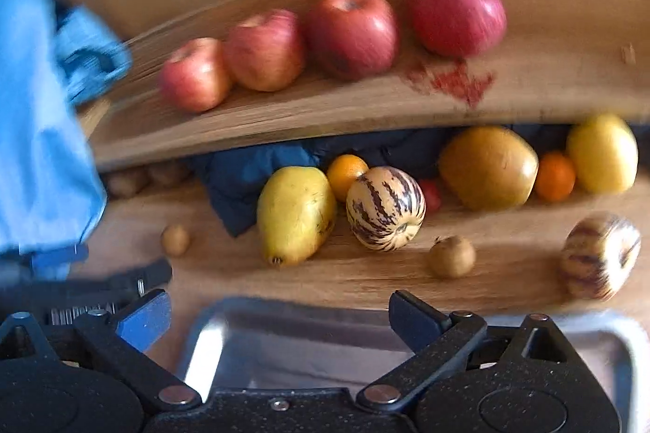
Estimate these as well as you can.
Left/right direction to push the metal tray near 261,344 to the striped melon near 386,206: right.
Vertical direction in the photo, the yellow pear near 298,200 to the metal tray near 261,344: down.
the on-screen vertical direction for getting the striped melon to the metal tray near 261,344 is down
